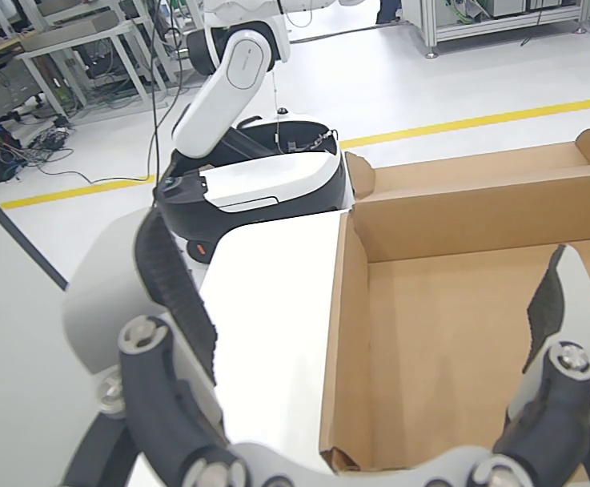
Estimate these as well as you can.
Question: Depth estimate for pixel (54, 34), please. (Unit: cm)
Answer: Approx. 305.2cm.

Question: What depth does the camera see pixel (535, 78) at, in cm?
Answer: Approx. 204.4cm.

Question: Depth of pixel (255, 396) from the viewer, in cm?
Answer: Approx. 31.8cm.

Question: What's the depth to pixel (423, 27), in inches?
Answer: Approx. 100.8in.

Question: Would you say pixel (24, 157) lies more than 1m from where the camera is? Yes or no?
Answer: Yes.

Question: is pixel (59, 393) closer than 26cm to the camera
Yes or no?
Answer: No.

